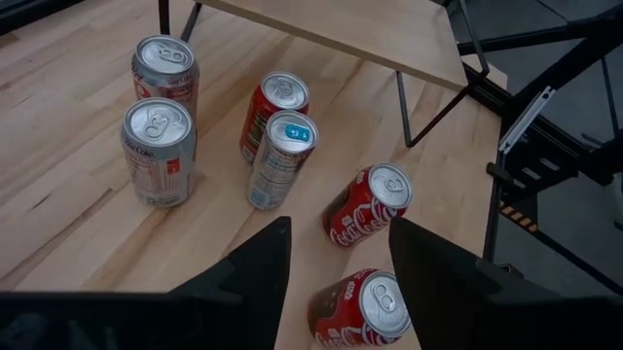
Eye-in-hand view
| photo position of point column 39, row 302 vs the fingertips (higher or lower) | lower |
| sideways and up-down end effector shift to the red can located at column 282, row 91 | 0.044 m left, then 0.026 m up |
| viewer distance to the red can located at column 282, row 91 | 0.342 m |
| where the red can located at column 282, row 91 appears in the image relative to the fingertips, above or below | above |
